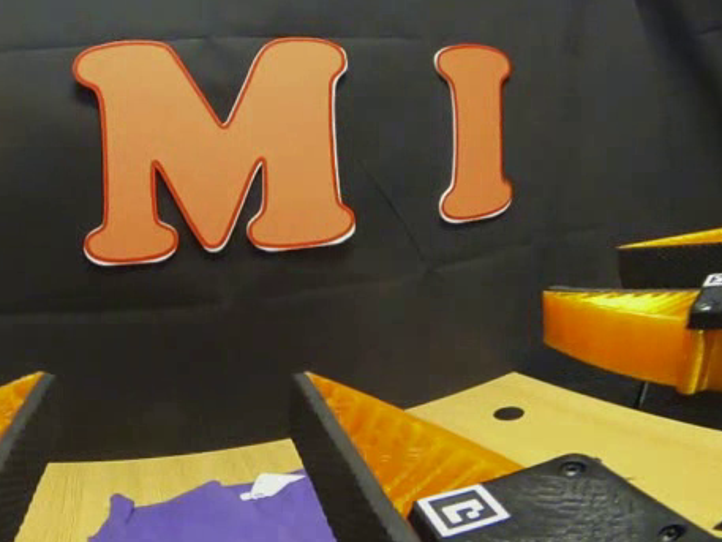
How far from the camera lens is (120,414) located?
0.691 meters

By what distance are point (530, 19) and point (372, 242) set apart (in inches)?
23.94

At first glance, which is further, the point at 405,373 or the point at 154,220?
the point at 405,373

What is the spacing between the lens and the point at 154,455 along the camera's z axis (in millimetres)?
736

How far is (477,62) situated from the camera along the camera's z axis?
0.814 metres

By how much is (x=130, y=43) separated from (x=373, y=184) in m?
0.427

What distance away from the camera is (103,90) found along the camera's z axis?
0.553m

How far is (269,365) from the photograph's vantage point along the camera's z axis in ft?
2.552

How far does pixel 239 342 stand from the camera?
74.7 cm

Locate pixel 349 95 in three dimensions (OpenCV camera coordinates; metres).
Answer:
(-0.007, -0.291, 0.716)

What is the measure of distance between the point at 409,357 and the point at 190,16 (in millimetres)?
715

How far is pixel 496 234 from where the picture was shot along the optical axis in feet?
3.003

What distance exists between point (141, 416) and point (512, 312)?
0.699 m

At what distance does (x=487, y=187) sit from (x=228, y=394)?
1.875 ft

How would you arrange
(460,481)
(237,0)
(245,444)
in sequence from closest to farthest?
(460,481)
(237,0)
(245,444)

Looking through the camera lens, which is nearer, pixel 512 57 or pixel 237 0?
pixel 237 0

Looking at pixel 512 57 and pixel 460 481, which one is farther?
pixel 512 57

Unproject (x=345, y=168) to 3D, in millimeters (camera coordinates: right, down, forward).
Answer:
(-21, -170, 737)

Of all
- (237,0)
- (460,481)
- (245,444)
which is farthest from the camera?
(245,444)

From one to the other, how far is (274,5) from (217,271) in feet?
1.483

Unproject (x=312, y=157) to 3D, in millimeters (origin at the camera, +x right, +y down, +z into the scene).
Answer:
(-66, -178, 686)

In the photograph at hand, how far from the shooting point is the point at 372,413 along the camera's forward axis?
0.127 meters

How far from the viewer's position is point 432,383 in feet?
3.033
